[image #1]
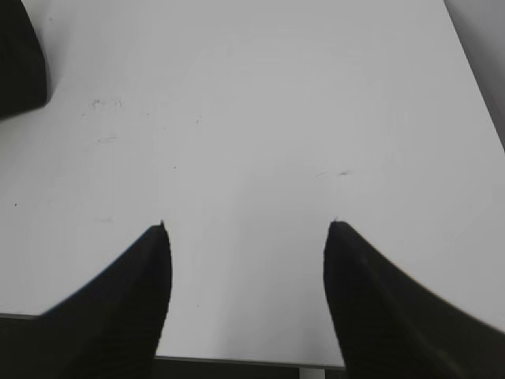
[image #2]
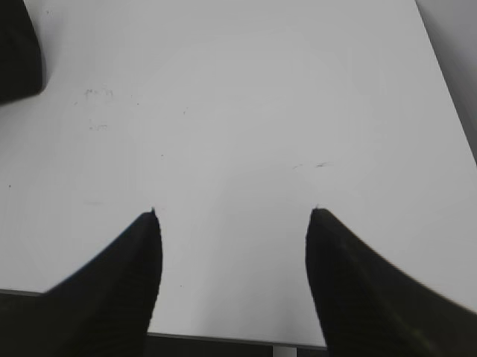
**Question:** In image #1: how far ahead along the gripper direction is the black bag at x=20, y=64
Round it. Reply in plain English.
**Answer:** Approximately 12 in.

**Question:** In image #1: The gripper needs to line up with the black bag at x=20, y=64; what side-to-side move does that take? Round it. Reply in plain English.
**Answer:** It comes to 9 in left.

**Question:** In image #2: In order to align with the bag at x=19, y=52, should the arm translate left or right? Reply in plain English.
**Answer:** Looks like left.

